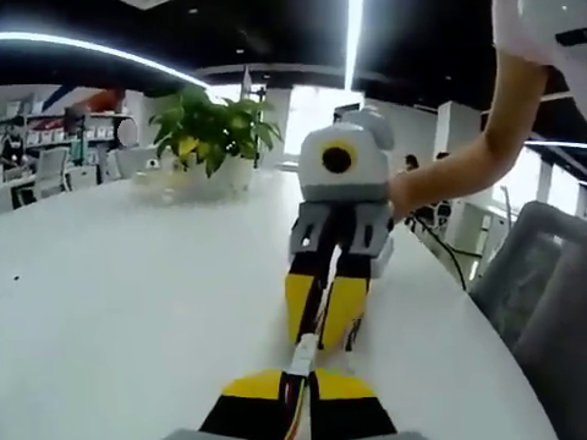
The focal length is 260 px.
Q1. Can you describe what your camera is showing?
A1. I see a white table in an office-like room, with a leafy green plant on it, a person's arm reaching in from the right, and yellow, black and grey mechanical parts in front of me.

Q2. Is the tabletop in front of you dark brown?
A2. No, the tabletop is white.

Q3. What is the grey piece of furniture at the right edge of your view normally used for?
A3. Sitting on.

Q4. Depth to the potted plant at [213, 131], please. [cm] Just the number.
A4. 61.2

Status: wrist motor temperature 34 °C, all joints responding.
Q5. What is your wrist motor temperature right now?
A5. My wrist motor temperature is 34 °C.

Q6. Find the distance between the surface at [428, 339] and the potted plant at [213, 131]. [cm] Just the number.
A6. 63.0

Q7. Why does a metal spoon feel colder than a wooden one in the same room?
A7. Metal conducts heat away from your hand faster than wood does.

